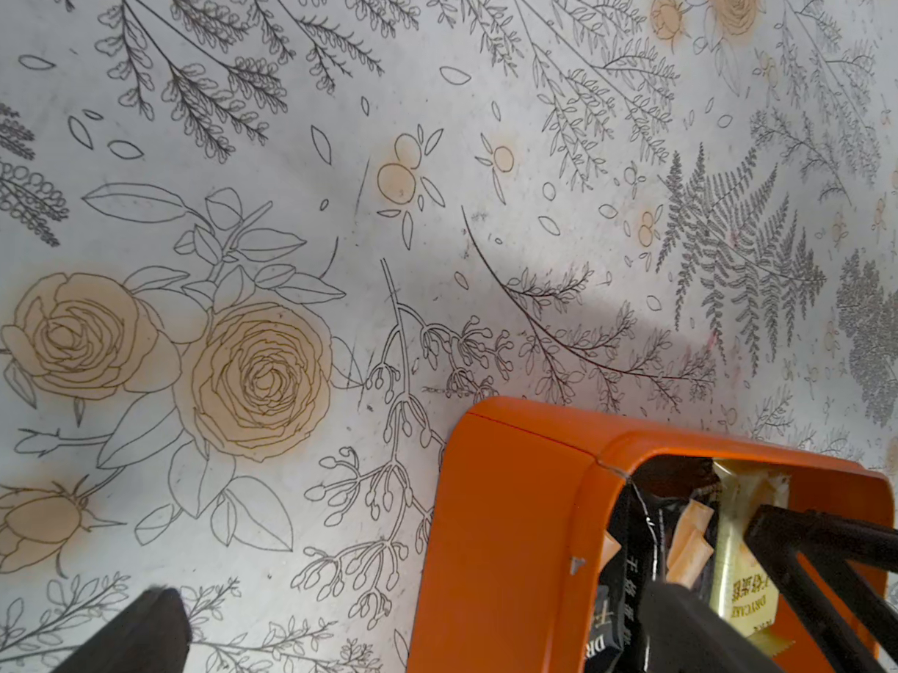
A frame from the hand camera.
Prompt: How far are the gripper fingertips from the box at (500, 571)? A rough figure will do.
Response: 5 cm

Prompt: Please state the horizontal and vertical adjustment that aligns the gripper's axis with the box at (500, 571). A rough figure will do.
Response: right 3 cm; down 3 cm

